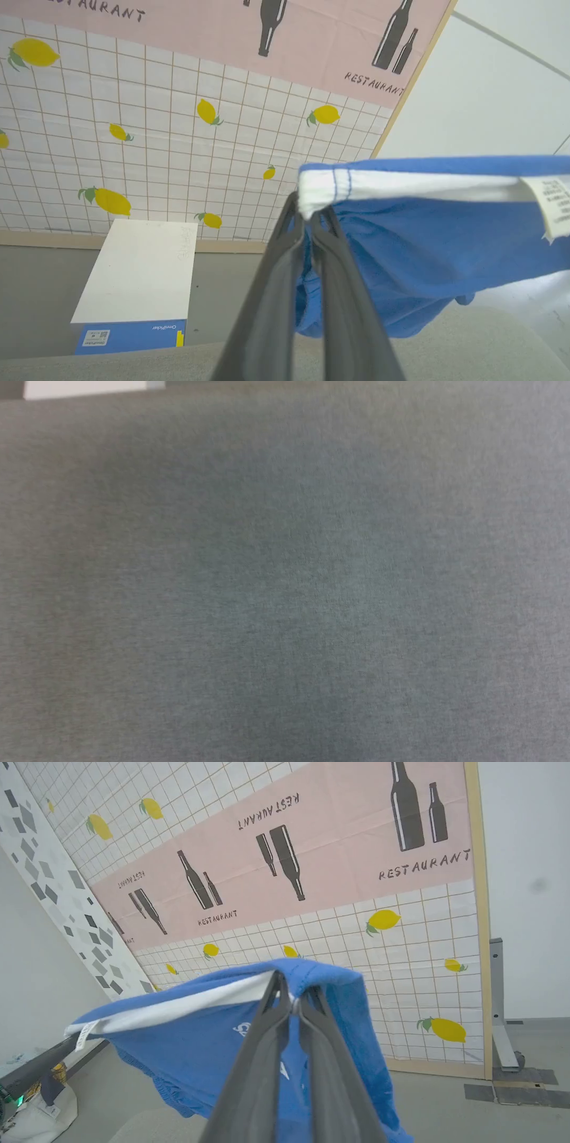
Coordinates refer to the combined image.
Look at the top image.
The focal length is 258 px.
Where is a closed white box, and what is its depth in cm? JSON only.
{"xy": [135, 276], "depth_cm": 59.3}
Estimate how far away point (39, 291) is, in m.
0.62
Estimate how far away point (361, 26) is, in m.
0.55
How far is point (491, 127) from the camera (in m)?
1.06
